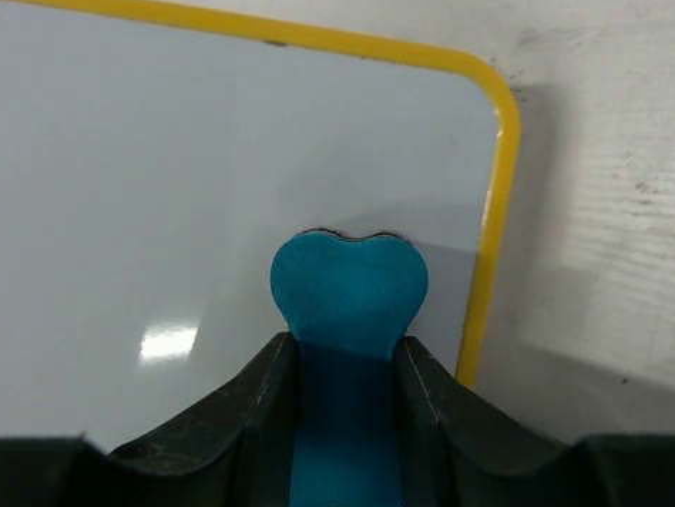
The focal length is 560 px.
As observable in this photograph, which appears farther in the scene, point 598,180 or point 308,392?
point 598,180

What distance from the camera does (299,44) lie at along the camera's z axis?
0.150 meters

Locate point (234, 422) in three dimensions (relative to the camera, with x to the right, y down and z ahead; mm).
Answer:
(-16, 26, 86)

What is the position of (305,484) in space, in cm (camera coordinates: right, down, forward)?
(-0.8, 5.8, 13.8)

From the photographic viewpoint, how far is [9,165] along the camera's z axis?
16.1 centimetres

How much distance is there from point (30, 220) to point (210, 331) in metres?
0.061

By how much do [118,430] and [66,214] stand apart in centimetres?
7.4

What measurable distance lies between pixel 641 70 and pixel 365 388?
11.1cm

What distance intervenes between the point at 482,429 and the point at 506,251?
0.104m

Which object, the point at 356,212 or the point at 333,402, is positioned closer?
the point at 333,402

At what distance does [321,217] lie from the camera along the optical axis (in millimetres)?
155

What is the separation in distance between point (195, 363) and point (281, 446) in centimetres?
7.2

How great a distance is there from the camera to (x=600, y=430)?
0.495 feet

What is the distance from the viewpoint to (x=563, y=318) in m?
0.161

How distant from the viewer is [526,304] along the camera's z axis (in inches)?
6.68

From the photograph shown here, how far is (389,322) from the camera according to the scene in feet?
0.445

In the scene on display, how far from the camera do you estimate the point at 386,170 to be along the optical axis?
0.154 meters

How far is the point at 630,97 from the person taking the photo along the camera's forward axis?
0.490 ft

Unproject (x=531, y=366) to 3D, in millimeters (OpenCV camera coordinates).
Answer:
(59, 34, 167)

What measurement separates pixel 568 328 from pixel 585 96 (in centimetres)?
6.6
